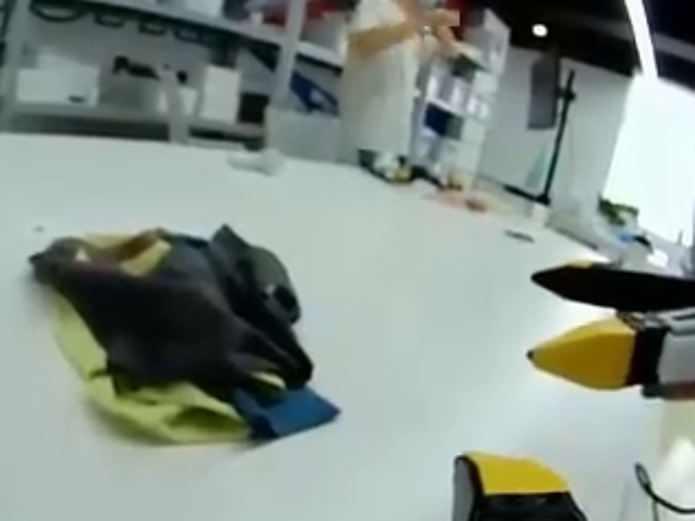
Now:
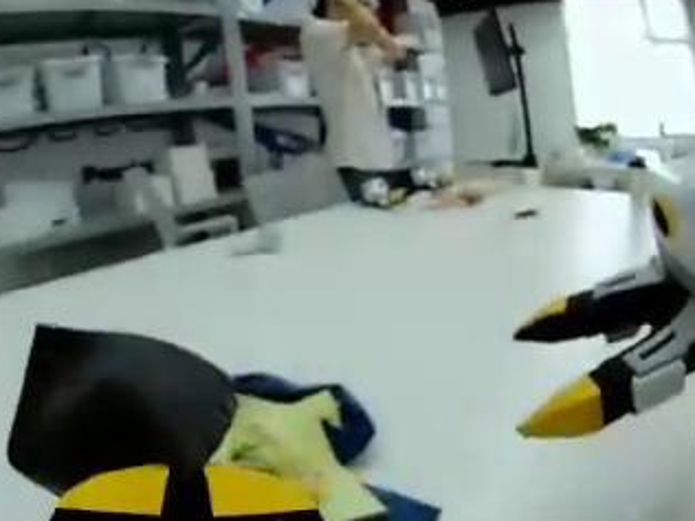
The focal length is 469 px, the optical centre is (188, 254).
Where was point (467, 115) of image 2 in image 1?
[499, 137]
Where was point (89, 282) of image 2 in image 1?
[88, 144]
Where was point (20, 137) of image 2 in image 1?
[68, 8]
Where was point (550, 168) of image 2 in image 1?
[561, 218]
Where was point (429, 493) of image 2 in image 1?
[335, 396]
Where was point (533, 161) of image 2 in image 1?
[546, 200]
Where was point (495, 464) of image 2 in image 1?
[408, 399]
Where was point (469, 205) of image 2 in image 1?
[470, 210]
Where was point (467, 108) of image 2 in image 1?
[501, 132]
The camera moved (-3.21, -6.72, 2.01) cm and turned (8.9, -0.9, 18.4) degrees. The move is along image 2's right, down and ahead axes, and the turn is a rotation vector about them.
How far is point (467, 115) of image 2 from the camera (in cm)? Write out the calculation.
In image 1: (499, 137)
Lens distortion: too large to triangulate
Depth by eye ≈ 487.1 cm
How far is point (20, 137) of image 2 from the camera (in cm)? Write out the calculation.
In image 1: (68, 8)
Lens distortion: too large to triangulate
Depth by eye ≈ 253.7 cm
